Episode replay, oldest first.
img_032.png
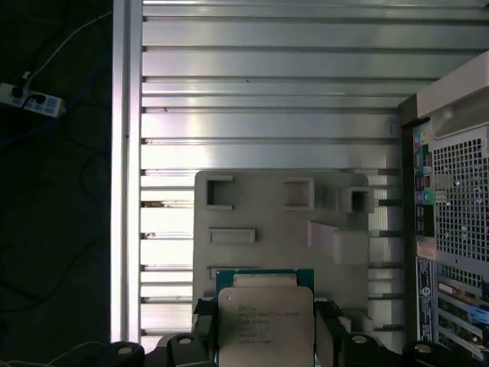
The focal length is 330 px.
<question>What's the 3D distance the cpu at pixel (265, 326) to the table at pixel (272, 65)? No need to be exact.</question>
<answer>0.36m</answer>
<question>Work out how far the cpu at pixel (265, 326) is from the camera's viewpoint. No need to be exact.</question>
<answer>0.14m</answer>
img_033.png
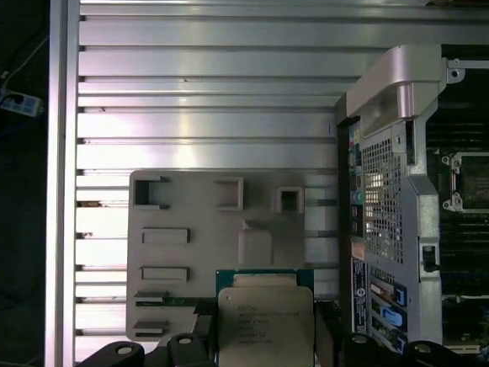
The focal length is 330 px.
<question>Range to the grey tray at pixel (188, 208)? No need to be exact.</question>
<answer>0.41m</answer>
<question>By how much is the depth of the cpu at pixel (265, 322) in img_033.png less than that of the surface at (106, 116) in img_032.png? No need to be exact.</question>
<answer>1.09m</answer>
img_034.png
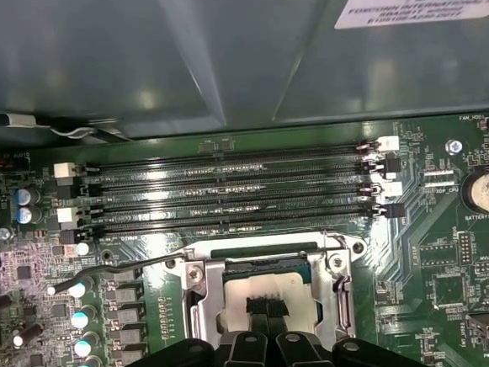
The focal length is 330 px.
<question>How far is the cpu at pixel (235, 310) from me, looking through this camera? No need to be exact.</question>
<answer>0.16m</answer>
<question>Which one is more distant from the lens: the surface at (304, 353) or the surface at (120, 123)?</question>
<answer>The surface at (120, 123)</answer>
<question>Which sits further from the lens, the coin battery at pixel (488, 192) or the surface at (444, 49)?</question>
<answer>The coin battery at pixel (488, 192)</answer>
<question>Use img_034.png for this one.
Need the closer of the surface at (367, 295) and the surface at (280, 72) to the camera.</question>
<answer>The surface at (280, 72)</answer>
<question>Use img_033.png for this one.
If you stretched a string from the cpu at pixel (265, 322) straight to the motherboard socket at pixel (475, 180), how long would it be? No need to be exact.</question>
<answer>0.39m</answer>
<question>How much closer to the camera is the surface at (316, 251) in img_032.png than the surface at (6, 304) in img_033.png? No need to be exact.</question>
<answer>0.78m</answer>
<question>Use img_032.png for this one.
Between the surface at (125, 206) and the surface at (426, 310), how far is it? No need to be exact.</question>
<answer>0.39m</answer>
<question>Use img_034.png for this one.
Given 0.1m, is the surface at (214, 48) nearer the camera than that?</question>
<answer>Yes</answer>
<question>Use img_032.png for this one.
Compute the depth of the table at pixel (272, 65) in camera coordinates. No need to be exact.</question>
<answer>0.43m</answer>
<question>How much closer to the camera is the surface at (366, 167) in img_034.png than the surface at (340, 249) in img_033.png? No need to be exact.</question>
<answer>0.24m</answer>
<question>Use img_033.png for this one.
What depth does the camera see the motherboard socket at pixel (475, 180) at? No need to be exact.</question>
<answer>0.41m</answer>
